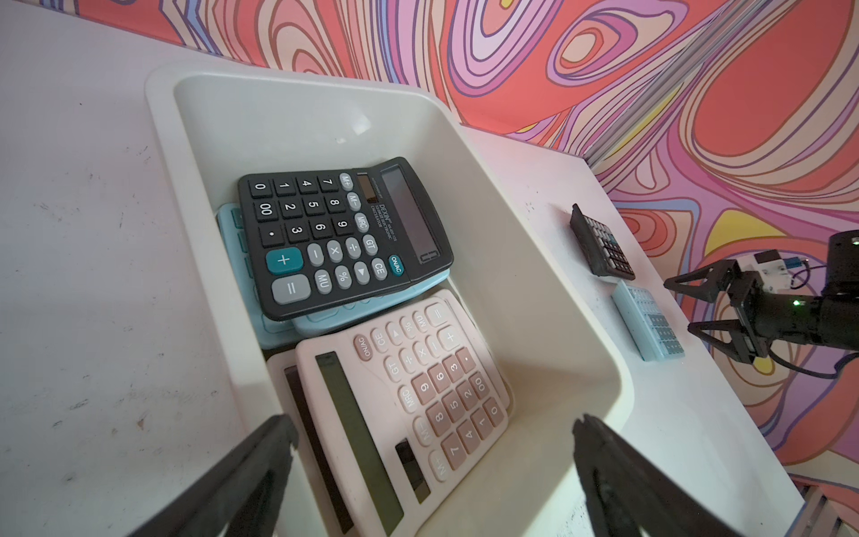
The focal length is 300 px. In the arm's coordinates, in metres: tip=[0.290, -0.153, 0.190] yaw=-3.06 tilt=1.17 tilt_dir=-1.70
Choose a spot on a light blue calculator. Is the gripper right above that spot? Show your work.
Light blue calculator: at (275, 332)
Going straight down, the gripper lands at: (357, 465)
Offset right in the picture ≈ -0.060 m
Offset up in the picture ≈ 0.071 m
Picture right, in the arm's axes = (cos(yaw), sin(yaw)) = (cos(-3.06), sin(-3.06)) = (-0.997, -0.082)
Picture up, in the arm's axes = (-sin(yaw), cos(yaw)) = (0.082, -0.997)
Move = offset right × picture right + offset up × picture up = -0.060 × (-0.997, -0.082) + 0.071 × (0.082, -0.997) = (0.066, -0.066) m
New position = tip + move = (0.290, -0.153) + (0.066, -0.066) = (0.356, -0.219) m
Distance to move = √(0.066² + (-0.066)²) = 0.093 m
Lined up (within 0.02 m)? 0.093 ≥ 0.02, so no
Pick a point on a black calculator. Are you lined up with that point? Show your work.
Black calculator: at (347, 239)
Going straight down, the gripper lands at: (357, 465)
Offset right in the picture ≈ -0.029 m
Offset up in the picture ≈ 0.139 m
Picture right, in the arm's axes = (cos(yaw), sin(yaw)) = (cos(-3.06), sin(-3.06)) = (-0.997, -0.082)
Picture up, in the arm's axes = (-sin(yaw), cos(yaw)) = (0.082, -0.997)
Move = offset right × picture right + offset up × picture up = -0.029 × (-0.997, -0.082) + 0.139 × (0.082, -0.997) = (0.040, -0.136) m
New position = tip + move = (0.290, -0.153) + (0.040, -0.136) = (0.330, -0.289) m
Distance to move = √(0.040² + (-0.136)²) = 0.142 m
Lined up (within 0.02 m)? 0.142 ≥ 0.02, so no
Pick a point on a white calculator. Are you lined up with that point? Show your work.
White calculator: at (407, 396)
Going straight down, the gripper lands at: (357, 465)
Offset right in the picture ≈ 0.032 m
Offset up in the picture ≈ 0.039 m
Picture right, in the arm's axes = (cos(yaw), sin(yaw)) = (cos(-3.06), sin(-3.06)) = (-0.997, -0.082)
Picture up, in the arm's axes = (-sin(yaw), cos(yaw)) = (0.082, -0.997)
Move = offset right × picture right + offset up × picture up = 0.032 × (-0.997, -0.082) + 0.039 × (0.082, -0.997) = (-0.029, -0.042) m
New position = tip + move = (0.290, -0.153) + (-0.029, -0.042) = (0.261, -0.195) m
Distance to move = √((-0.029)² + (-0.042)²) = 0.051 m
Lined up (within 0.02 m)? 0.051 ≥ 0.02, so no
